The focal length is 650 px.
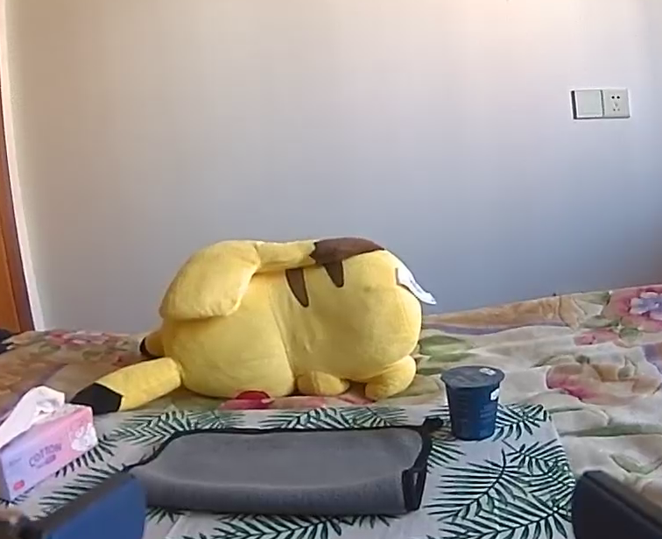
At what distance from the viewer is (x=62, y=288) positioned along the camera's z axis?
211.3 cm

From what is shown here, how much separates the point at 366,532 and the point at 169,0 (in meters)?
1.803

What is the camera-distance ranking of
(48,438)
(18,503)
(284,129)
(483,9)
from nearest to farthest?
(18,503), (48,438), (483,9), (284,129)

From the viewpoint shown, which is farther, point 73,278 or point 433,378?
point 73,278

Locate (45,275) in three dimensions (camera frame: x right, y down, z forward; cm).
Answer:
(-99.8, 0.6, 211.8)

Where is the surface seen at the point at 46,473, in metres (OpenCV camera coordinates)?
(-0.314, 0.216, 0.636)

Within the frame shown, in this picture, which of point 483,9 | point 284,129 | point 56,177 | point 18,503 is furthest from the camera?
point 56,177

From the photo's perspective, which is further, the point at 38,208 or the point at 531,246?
the point at 38,208

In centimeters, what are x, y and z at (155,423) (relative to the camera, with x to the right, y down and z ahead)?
(-22.2, 19.0, 77.6)

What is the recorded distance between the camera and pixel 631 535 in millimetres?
98

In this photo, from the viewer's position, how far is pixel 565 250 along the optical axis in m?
1.768

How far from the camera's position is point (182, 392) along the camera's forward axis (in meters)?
0.900

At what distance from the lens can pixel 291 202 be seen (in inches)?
74.92

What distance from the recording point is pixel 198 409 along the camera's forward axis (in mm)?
814

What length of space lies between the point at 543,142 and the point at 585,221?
0.833ft

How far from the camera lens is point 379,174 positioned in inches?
72.38

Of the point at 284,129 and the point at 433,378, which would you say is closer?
the point at 433,378

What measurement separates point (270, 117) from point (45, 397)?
1.334m

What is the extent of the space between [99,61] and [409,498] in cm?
185.4

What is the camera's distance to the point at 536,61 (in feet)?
5.557

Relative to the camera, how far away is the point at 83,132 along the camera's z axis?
1991 millimetres

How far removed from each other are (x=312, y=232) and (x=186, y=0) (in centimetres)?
82.8

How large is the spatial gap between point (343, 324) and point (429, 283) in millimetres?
1035
